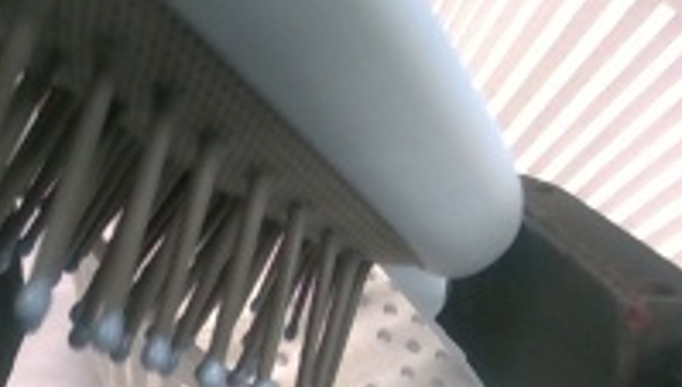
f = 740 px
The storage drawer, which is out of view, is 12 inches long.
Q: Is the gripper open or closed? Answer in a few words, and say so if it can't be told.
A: Can't tell from this view
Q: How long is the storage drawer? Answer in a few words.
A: 12 inches
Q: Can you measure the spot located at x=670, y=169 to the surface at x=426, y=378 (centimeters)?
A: 7.5
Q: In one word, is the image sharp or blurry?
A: Blurry
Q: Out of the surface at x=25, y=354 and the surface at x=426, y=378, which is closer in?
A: surface at x=25, y=354
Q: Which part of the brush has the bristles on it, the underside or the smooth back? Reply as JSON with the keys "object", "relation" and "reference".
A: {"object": "bristles", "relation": "on", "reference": "underside of the brush"}
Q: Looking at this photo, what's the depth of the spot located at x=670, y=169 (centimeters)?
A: 18.0
